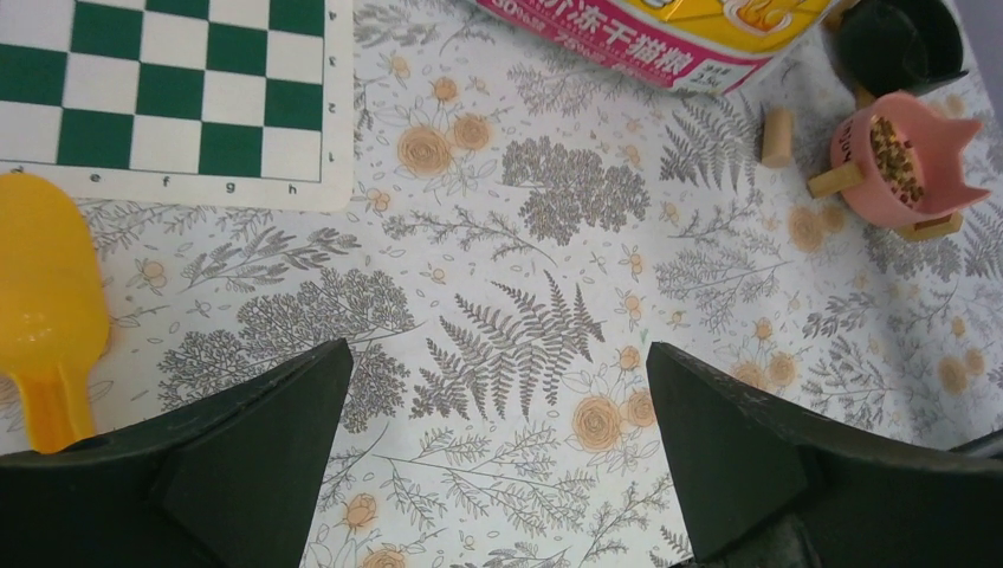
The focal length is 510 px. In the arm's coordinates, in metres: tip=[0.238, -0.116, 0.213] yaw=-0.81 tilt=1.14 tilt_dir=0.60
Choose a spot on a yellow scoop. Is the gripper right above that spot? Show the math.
Yellow scoop: at (53, 312)
Spot straight below the gripper: (402, 386)
Gap right in the image ≈ -0.183 m
Gap up in the image ≈ 0.032 m
Image right, in the arm's axes = (cos(yaw), sin(yaw)) = (cos(-0.81), sin(-0.81)) = (0.689, -0.724)
Image up, in the arm's axes = (-sin(yaw), cos(yaw)) = (0.724, 0.689)
Move = gap right × image right + gap up × image up = -0.183 × (0.689, -0.724) + 0.032 × (0.724, 0.689) = (-0.103, 0.155) m
New position = tip + move = (0.238, -0.116) + (-0.103, 0.155) = (0.135, 0.039) m
Length of the move = √((-0.103)² + 0.155²) = 0.186 m
Lined up (within 0.02 m)? 0.186 ≥ 0.02, so no
